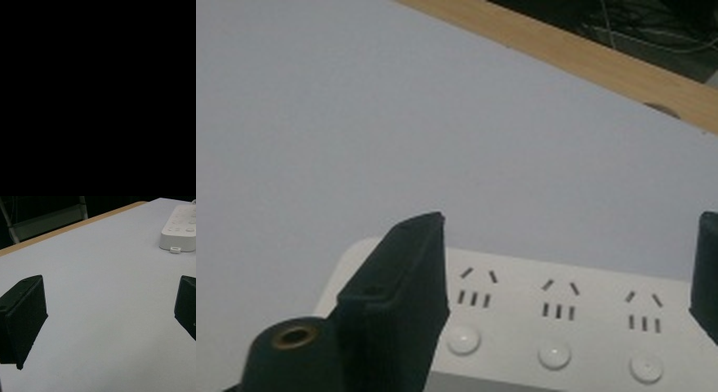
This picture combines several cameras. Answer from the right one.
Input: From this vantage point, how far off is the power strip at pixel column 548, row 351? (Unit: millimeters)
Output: 199 millimeters
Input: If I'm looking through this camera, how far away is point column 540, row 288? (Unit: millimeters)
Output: 223 millimeters
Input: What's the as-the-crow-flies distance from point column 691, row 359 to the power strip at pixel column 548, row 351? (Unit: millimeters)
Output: 66 millimeters
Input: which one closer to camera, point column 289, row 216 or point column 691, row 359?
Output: point column 691, row 359
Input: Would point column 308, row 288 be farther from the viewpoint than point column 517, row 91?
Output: nope
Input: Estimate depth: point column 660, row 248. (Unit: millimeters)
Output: 274 millimeters
